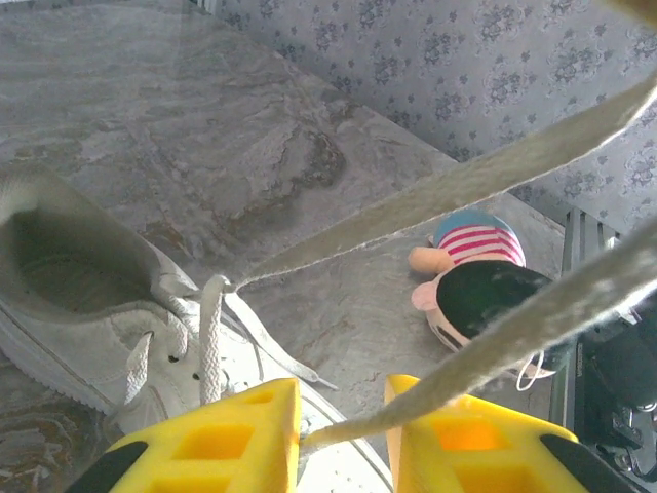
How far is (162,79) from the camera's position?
0.476 metres

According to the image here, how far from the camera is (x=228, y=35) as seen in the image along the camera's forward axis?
0.612 meters

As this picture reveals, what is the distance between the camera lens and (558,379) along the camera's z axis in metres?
0.374

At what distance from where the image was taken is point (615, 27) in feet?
1.617

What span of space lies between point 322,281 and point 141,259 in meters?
0.174

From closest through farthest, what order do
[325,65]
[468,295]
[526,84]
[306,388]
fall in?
[306,388] → [468,295] → [526,84] → [325,65]

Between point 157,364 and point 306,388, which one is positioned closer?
point 157,364

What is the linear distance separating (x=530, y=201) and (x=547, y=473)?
2.215 feet

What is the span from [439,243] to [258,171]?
0.201 meters

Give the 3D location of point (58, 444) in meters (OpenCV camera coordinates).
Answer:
(-0.151, 0.108, 0.218)

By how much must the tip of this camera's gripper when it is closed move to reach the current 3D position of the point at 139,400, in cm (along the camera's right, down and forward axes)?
(-8.7, 3.3, 8.4)

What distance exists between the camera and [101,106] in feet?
1.340

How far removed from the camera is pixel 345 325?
0.334 m

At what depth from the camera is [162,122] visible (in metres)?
0.424

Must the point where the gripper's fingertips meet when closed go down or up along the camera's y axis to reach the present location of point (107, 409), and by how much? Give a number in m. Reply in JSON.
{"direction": "down", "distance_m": 0.047}

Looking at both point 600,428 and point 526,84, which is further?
point 526,84

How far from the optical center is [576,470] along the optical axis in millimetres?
55

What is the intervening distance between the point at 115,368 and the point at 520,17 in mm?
611

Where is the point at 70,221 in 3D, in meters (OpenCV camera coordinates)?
(-0.140, -0.014, 0.212)

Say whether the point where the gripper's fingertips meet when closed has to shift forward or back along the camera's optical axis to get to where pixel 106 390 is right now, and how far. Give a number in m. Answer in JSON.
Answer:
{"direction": "forward", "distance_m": 0.088}

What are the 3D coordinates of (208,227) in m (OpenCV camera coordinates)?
(-0.109, -0.017, 0.353)

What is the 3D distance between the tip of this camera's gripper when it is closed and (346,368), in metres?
0.223

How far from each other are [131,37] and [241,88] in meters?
0.155

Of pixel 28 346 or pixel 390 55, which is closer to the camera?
pixel 28 346

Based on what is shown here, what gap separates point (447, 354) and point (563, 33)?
456 mm

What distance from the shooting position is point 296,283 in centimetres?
34.4

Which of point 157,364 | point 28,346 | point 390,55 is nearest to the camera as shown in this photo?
point 157,364
